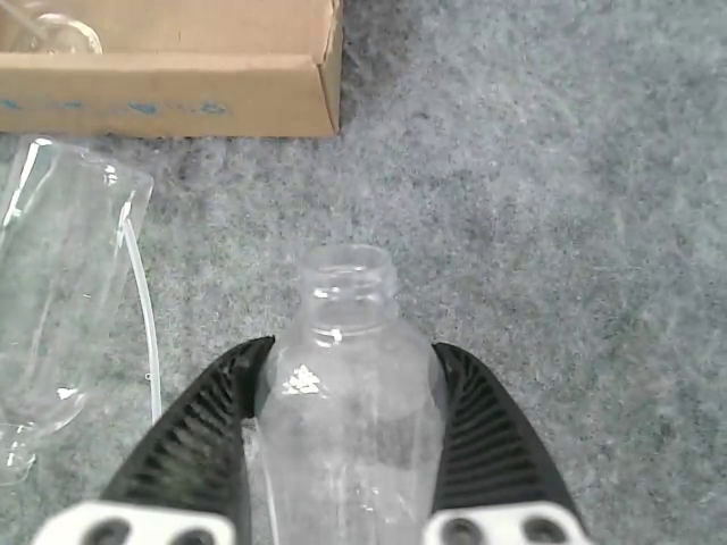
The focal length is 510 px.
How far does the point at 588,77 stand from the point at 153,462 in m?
0.184

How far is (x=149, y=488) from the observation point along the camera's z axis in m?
0.084

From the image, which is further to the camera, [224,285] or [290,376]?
[224,285]

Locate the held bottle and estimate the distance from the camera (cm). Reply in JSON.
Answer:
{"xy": [347, 420], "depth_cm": 12.8}

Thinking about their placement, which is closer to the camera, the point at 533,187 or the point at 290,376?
the point at 290,376

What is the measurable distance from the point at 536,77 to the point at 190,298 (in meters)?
0.151

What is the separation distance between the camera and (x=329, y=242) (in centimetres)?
18.9

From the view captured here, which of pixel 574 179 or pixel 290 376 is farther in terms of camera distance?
pixel 574 179

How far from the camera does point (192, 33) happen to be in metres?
0.202

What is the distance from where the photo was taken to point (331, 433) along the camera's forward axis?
5.04 inches

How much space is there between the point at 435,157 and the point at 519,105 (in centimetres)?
3.5

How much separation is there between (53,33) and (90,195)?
7.0 cm

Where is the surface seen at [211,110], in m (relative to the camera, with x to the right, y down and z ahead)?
(-0.048, -0.052, 0.168)

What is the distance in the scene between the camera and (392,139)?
19.1 cm

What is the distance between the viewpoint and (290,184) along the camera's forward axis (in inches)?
7.57

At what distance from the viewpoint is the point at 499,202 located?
0.185 metres

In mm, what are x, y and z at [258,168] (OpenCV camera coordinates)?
(-38, -38, 193)

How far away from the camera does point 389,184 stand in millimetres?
189
